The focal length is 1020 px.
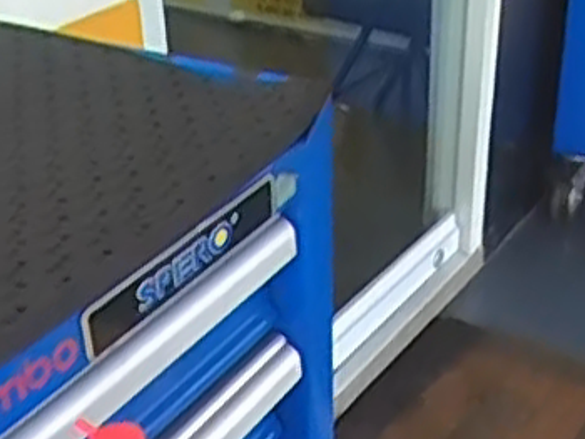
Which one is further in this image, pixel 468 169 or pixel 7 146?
pixel 468 169

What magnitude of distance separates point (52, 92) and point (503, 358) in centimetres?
131.4

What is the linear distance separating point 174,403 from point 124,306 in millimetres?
150

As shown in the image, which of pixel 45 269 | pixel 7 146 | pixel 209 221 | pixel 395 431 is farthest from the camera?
pixel 395 431

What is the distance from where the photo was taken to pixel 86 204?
415mm

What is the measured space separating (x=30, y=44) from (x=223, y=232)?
0.200m

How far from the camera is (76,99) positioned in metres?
0.515

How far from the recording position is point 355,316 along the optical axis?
204.5 cm

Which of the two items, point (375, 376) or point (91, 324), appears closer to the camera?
point (91, 324)

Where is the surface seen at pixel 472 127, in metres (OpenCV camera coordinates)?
(0.358, -0.181, 2.045)

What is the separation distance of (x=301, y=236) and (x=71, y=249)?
0.161 m

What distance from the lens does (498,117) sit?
2083 millimetres

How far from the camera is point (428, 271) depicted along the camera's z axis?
2012 millimetres

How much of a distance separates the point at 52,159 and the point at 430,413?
1289 millimetres

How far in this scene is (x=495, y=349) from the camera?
1.736 m

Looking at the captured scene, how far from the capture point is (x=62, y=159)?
0.458m

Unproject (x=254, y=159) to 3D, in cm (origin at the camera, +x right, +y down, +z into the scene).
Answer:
(-1.7, -2.6, 45.2)

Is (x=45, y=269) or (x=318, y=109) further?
(x=318, y=109)

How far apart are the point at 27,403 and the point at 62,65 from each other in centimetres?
24.8

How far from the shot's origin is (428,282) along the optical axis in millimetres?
1986

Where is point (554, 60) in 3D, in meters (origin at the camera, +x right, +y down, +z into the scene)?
(0.613, -0.369, 2.419)

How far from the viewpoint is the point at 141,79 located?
53.3 centimetres

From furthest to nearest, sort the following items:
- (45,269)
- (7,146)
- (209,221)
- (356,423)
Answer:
(356,423) → (7,146) → (209,221) → (45,269)
